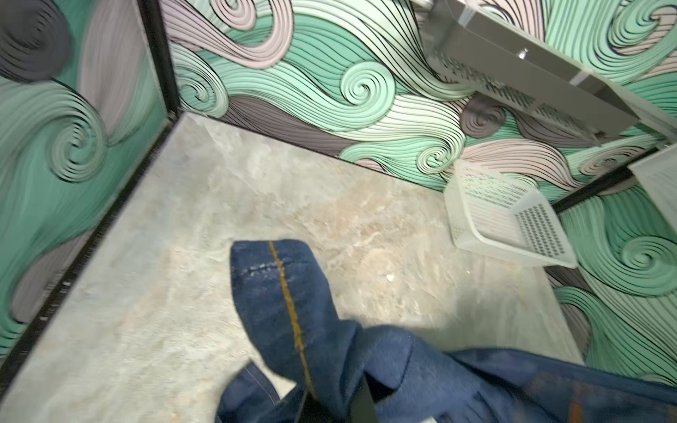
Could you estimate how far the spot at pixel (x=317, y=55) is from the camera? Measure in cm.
51.6 cm.

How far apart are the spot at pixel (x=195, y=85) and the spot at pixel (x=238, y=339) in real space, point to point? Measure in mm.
559 mm.

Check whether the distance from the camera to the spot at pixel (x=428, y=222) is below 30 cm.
No.

